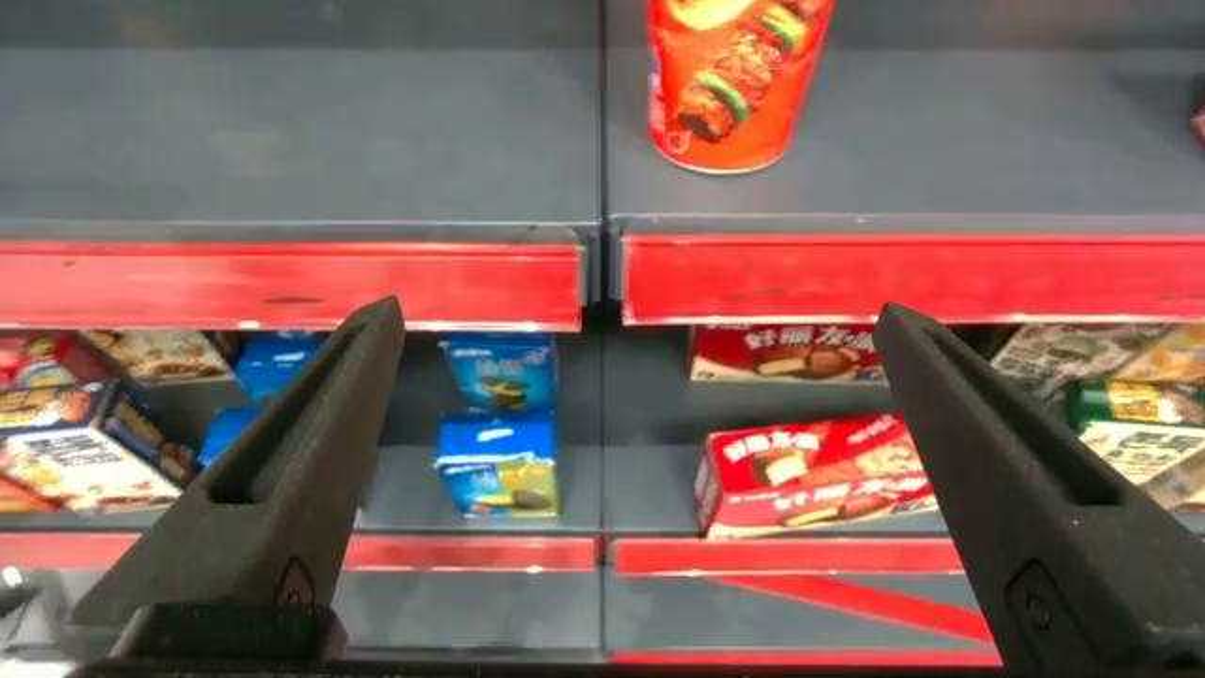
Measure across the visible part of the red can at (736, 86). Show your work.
Actual size ≈ 5.8 cm
Endpoints: (652, 86), (806, 86)
Size in pixels = 806 − 652 = 154 px
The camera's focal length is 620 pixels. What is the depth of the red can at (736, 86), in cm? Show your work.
Depth = focal length × actual size / size in pixels = 620 × 5.8 / 154 = 23.4 cm
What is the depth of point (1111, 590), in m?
0.067
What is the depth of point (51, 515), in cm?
54.0
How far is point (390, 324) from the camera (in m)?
0.114
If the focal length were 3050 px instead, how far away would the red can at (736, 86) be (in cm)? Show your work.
Depth = focal length × actual size / size in pixels = 3050 × 5.8 / 154 = 114.9 cm
